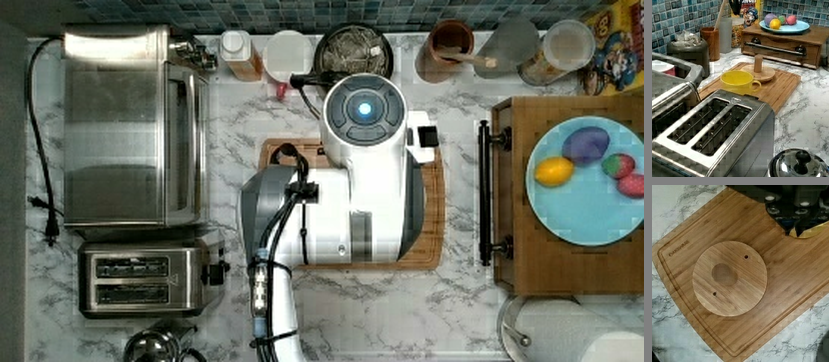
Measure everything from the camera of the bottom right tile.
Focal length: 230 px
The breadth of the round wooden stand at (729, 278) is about 138 millimeters.
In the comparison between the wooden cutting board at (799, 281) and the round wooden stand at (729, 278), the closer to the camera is the round wooden stand.
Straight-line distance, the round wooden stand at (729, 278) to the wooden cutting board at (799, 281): 141 millimeters.
